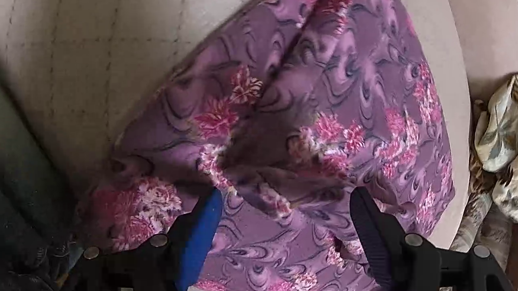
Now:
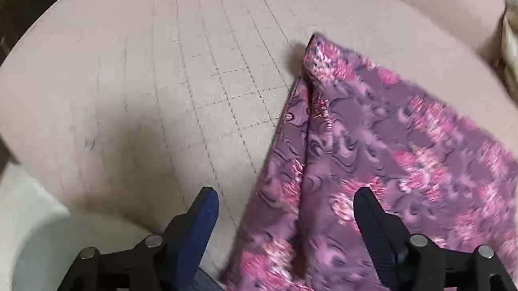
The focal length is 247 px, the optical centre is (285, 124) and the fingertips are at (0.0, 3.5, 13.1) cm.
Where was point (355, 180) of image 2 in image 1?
[334, 119]
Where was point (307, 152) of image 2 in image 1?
[290, 51]
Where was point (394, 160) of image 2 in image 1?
[386, 116]
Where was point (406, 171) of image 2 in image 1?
[391, 136]
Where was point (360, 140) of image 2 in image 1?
[361, 70]
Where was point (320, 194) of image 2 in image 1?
[282, 118]
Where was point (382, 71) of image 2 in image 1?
[409, 15]
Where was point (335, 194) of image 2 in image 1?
[300, 127]
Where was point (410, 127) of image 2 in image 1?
[409, 89]
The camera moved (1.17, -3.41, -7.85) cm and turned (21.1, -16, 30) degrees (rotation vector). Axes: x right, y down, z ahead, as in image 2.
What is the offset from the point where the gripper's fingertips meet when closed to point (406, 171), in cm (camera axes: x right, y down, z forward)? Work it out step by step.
Same point in image 1: (391, 136)
Lens distortion: too large to triangulate
Depth by eye ≈ 23.3 cm
Right of the camera ≈ 12.6 cm
Down from the camera ≈ 4.9 cm
From the fingertips = (right, down, depth) - fingertips = (12.6, 4.9, 23.3) - (0.0, 3.5, 13.1) = (12.6, 1.4, 10.2) cm
Is that point where the fingertips would close? no
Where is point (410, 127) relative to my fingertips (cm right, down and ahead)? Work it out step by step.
Same point in image 1: (409, 89)
Lens distortion: noticeable, but triangulation still works here
Corrected for the turn = (409, 89) rotated by (-21.1, 16, -30) degrees = (485, 92)
Parallax in x = 485 - 410 = 75 px
Pixels from centre = 485 - 285 = 200 px
Depth = (focal length * move right - pixels from centre * move ahead) / parallax = (247 * 1.17 - 200 * (-7.85)) / 75 = (288.99 - (-1570)) / 75 = 1858.99 / 75 = 24.8 cm
Right of the camera ≈ 13.7 cm
Down from the camera ≈ 0.4 cm
From the fingertips = (right, down, depth) - fingertips = (13.7, 0.4, 24.8) - (0.0, 3.5, 13.1) = (13.7, -3.1, 11.7) cm
Is that point where the fingertips would close? no
